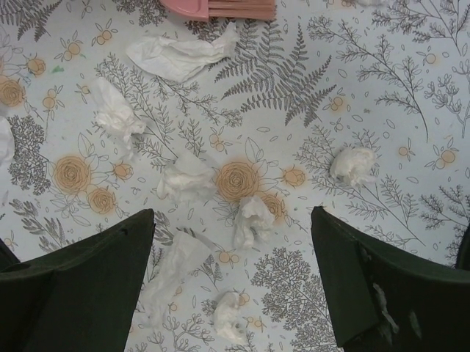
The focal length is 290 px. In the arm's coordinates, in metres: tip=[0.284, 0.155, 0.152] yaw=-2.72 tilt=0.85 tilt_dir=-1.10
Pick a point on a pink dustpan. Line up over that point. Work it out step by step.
Pink dustpan: pixel (198, 10)
Going straight down, the gripper lands at: (242, 196)
Error right in the picture ≈ -0.039 m
Error up in the picture ≈ 0.170 m
Picture right, in the arm's axes = (cos(yaw), sin(yaw)) = (cos(-2.72), sin(-2.72)) = (-0.912, -0.409)
Picture up, in the arm's axes = (-sin(yaw), cos(yaw)) = (0.409, -0.912)
Move = error right · picture right + error up · picture up = -0.039 · (-0.912, -0.409) + 0.170 · (0.409, -0.912) = (0.105, -0.139) m
Target = tip + move = (0.284, 0.155) + (0.105, -0.139) = (0.389, 0.016) m
Distance to move = √(0.105² + (-0.139)²) = 0.174 m
Lined up already (within 0.02 m)? 0.174 ≥ 0.02, so no
